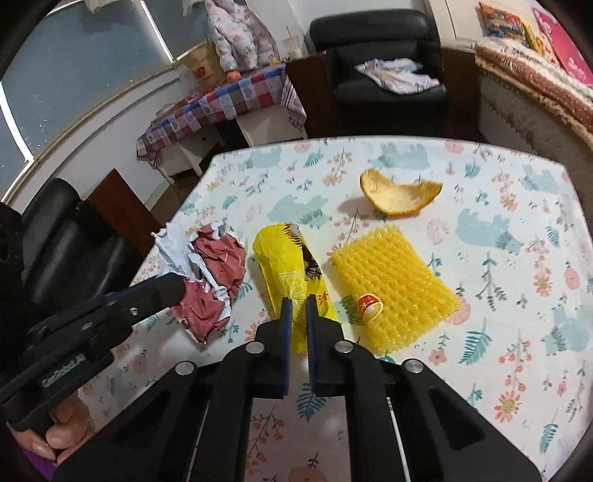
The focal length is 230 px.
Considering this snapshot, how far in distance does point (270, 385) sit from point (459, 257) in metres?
0.15

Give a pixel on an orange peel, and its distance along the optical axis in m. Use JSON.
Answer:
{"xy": [400, 196], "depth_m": 0.177}

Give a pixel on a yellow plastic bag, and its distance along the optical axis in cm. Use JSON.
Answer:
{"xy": [289, 270], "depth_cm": 13.9}

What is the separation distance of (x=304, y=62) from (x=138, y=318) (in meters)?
1.12

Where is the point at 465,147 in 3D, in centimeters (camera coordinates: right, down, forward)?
(18.7, -10.8, 18.6)

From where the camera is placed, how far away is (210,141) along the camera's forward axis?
64.99 inches

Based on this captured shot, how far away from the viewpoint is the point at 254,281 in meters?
0.18

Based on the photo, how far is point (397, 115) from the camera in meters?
0.86

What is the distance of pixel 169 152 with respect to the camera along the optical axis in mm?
1453

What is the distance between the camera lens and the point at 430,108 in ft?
2.52

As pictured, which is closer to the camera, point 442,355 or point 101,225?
point 442,355

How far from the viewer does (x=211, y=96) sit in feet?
3.39

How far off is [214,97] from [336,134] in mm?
718

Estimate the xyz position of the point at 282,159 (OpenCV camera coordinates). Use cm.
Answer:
(-1.9, -10.8, 27.8)

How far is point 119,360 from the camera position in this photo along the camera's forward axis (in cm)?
16.6

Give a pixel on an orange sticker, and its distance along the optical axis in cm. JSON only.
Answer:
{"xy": [368, 307], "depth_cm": 12.5}

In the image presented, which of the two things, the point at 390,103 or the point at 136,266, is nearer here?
the point at 136,266

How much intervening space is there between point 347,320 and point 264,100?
4.005 feet

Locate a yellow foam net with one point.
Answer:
[393, 281]

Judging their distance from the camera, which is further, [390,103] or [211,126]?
[211,126]

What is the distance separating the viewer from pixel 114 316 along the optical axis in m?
0.08
